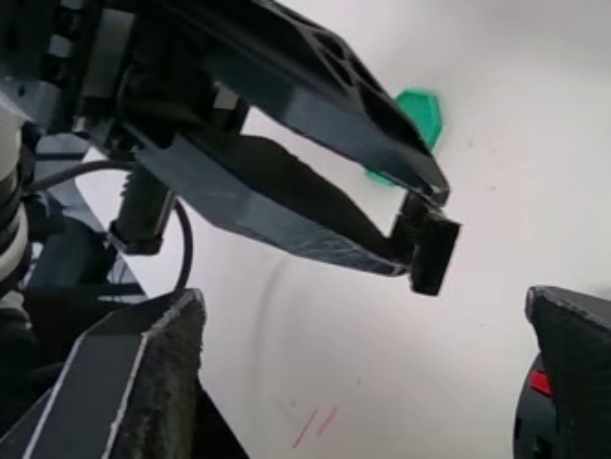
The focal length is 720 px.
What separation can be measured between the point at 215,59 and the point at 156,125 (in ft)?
0.081

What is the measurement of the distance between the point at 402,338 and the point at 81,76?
184 mm

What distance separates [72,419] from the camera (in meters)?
0.065

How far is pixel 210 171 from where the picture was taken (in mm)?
140

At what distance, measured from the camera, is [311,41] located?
13.1cm

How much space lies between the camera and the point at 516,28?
0.300m

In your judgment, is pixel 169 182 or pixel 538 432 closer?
pixel 169 182

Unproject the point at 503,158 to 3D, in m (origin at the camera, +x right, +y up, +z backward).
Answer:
(0.077, 0.027, -0.281)

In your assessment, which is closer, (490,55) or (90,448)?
(90,448)

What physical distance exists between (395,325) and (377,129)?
0.602 ft

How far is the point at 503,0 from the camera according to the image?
31.1cm

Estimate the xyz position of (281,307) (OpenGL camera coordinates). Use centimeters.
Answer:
(-1.3, -4.0, -36.0)

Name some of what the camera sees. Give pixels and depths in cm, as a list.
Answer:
- receiver (432, 250): 12.1 cm

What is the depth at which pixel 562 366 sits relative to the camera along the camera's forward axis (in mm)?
96

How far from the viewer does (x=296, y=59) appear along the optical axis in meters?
0.131

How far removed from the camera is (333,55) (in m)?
0.132

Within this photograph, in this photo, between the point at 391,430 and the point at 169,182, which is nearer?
the point at 169,182
